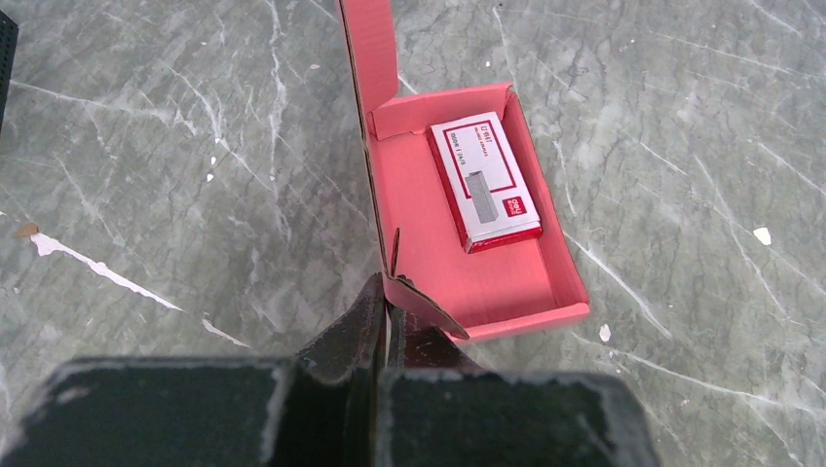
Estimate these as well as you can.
What is the camera-frame offset (left/right, up/down, forward/back) of the small red-and-white carton at [494, 213] relative to the paper box at [506, 291]?
A. left 0.6 centimetres / up 3.9 centimetres / back 0.2 centimetres B. left 0.6 centimetres / down 3.9 centimetres / back 0.2 centimetres
-> A.
Is the measured width of the small red-and-white carton at [494, 213] below 1.9 centimetres?
A. No B. Yes
-> A.
